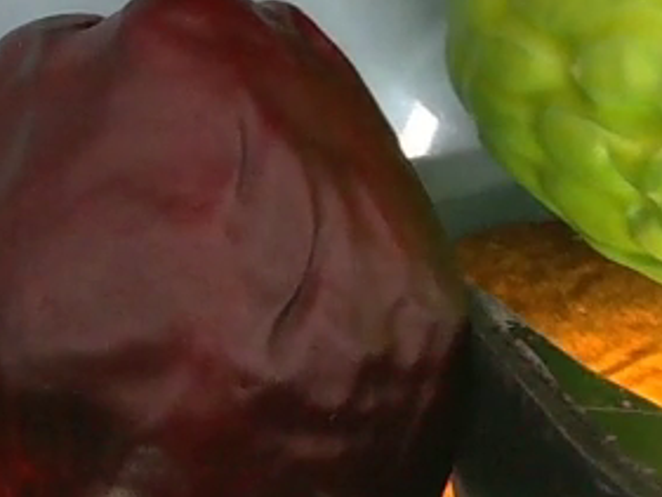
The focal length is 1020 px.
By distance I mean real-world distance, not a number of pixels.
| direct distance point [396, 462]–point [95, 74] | 5cm |
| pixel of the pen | Not in view |
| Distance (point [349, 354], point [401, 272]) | 1cm |
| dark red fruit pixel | [187, 300] |
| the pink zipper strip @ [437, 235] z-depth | Not found |
